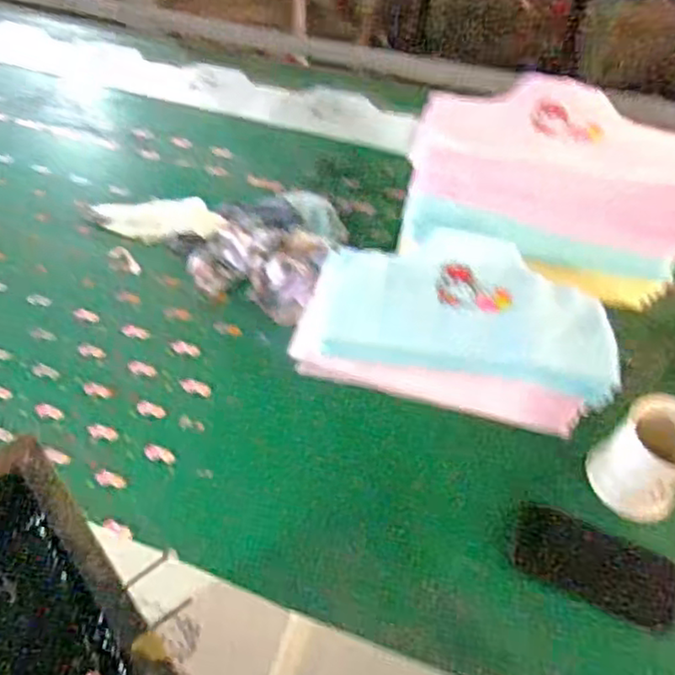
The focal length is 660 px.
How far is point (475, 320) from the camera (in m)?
0.73
